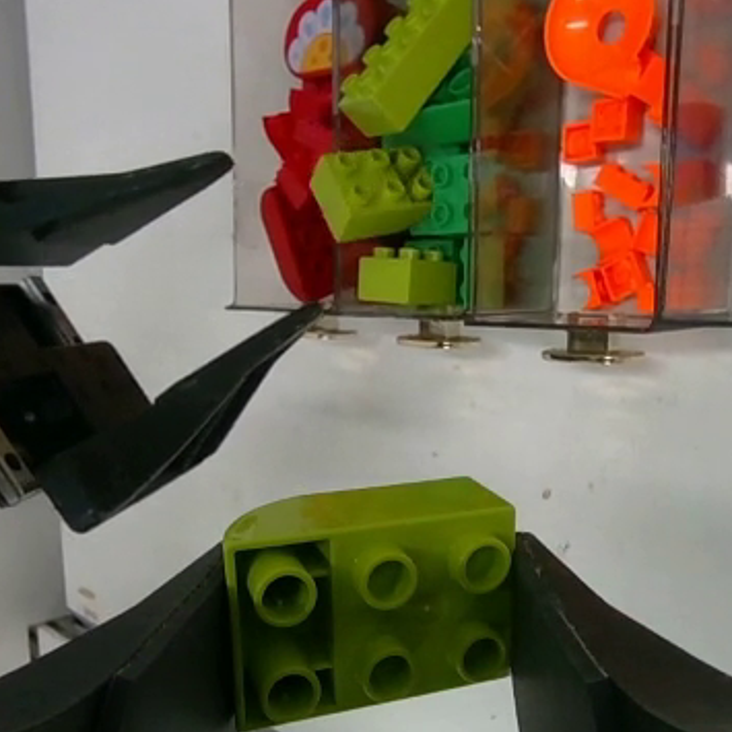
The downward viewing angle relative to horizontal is 44°.
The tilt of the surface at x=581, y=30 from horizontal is 11°.
